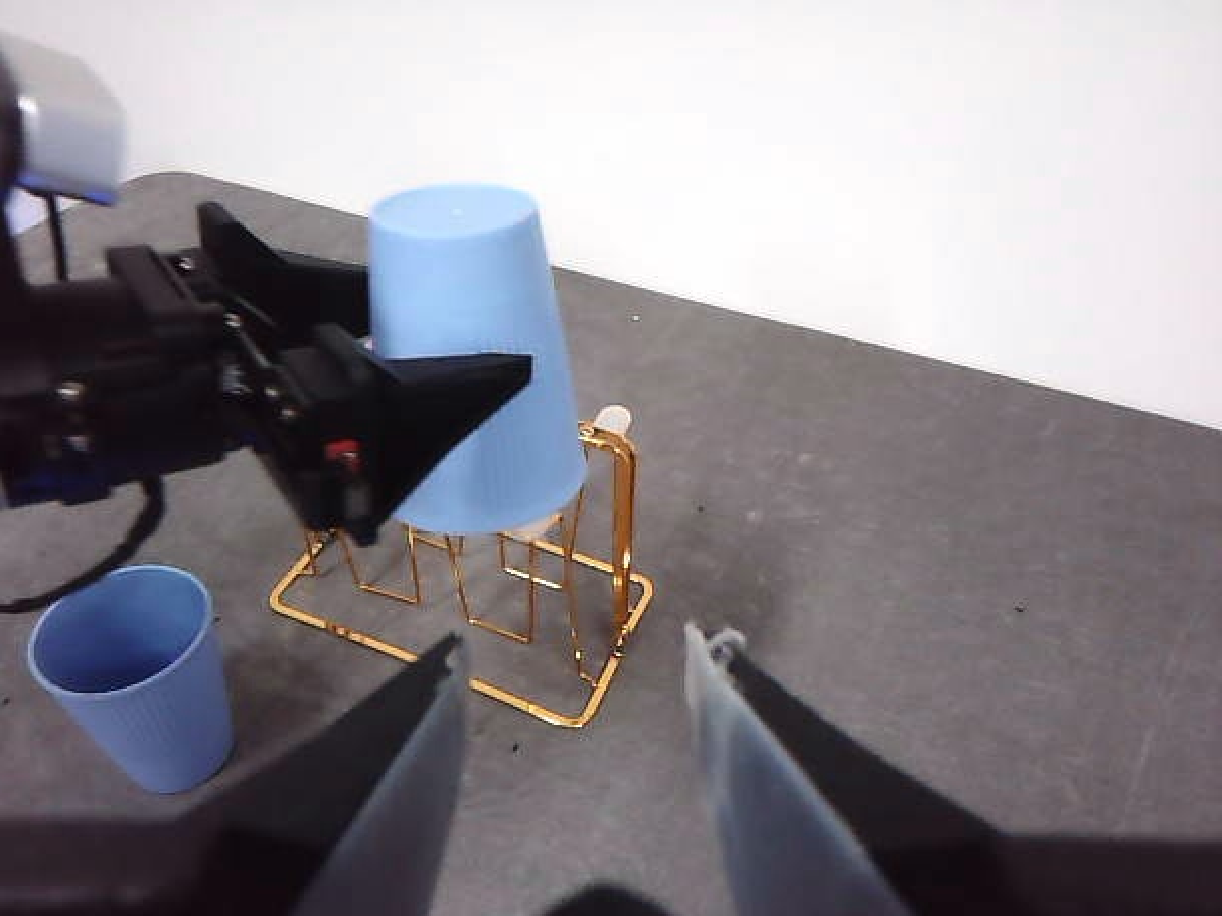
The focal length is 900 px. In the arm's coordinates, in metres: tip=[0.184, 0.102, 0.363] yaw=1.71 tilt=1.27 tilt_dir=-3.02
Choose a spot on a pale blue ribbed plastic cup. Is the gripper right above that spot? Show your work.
Pale blue ribbed plastic cup: at (123, 649)
Spot straight below the gripper: below the picture
Error right in the picture ≈ -0.233 m
Error up in the picture ≈ 0.235 m
Picture right, in the arm's axes = (cos(yaw), sin(yaw)) = (cos(1.71), sin(1.71)) = (-0.139, 0.990)
Picture up, in the arm's axes = (-sin(yaw), cos(yaw)) = (-0.990, -0.139)
Move = error right × picture right + error up × picture up = -0.233 × (-0.139, 0.990) + 0.235 × (-0.990, -0.139) = (-0.200, -0.263) m
Target = tip + move = (0.184, 0.102) + (-0.200, -0.263) = (-0.016, -0.161) m
Distance to move = √((-0.200)² + (-0.263)²) = 0.330 m
Lined up (within 0.02 m)? 0.330 ≥ 0.02, so no
